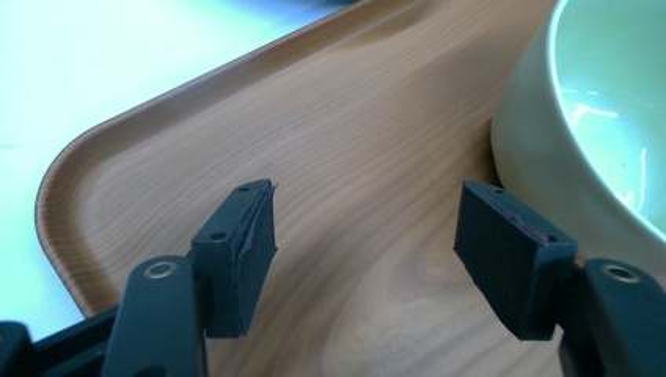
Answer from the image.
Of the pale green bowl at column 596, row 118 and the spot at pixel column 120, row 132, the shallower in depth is the spot at pixel column 120, row 132.
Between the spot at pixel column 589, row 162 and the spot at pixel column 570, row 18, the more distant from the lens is the spot at pixel column 570, row 18.
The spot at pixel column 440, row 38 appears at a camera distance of 18.7cm.
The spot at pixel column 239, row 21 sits 16.7cm from the camera.
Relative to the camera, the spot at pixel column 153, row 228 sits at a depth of 12.9cm.
